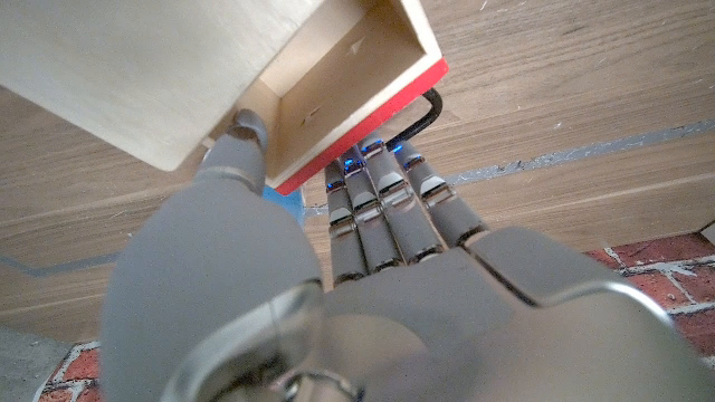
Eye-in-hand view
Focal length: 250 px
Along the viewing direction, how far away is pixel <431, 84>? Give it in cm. 12.0 centimeters
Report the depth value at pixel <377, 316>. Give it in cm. 6.2 centimeters
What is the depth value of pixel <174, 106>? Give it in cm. 10.2 centimeters
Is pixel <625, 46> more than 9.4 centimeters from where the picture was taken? yes
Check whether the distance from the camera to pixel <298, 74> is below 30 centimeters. yes
